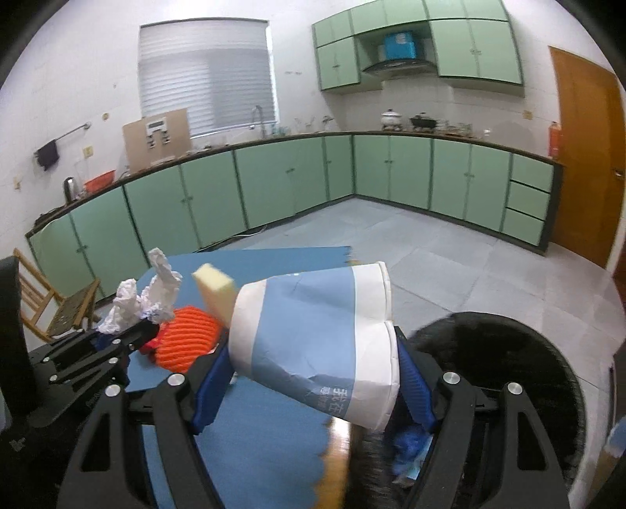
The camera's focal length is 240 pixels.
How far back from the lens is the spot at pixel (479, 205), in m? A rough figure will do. about 1.63 m
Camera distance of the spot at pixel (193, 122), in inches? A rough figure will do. about 68 in
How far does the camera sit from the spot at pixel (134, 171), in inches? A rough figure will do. about 52 in
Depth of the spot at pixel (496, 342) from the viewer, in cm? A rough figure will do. about 27 cm
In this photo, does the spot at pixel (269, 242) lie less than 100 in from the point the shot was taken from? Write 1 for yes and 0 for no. 1
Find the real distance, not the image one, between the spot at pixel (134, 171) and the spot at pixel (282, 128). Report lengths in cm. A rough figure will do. about 164 cm
